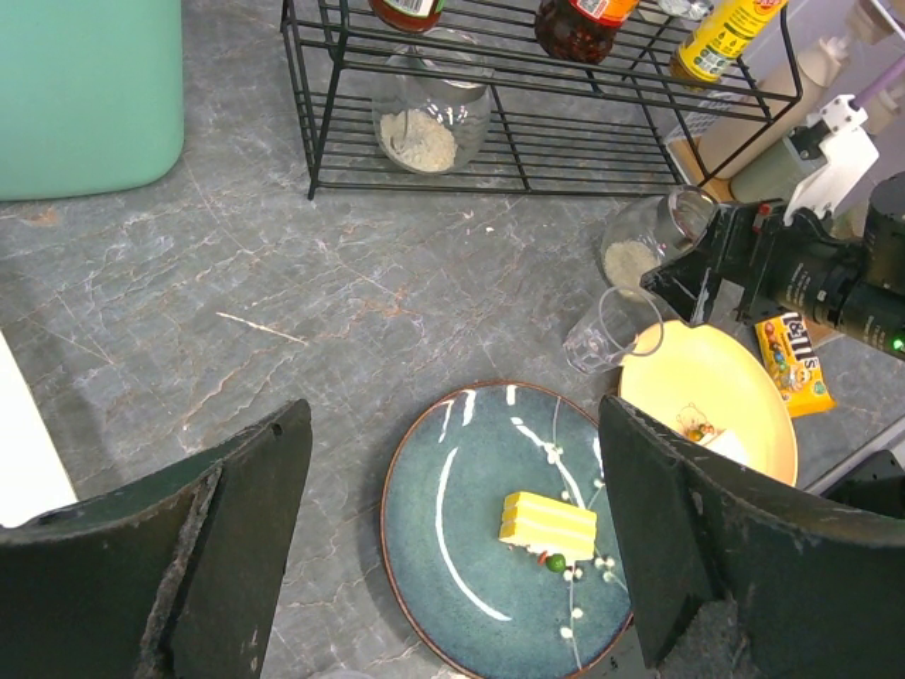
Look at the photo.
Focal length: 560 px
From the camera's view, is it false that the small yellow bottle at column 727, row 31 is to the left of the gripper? Yes.
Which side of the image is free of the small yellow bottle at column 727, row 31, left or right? Left.
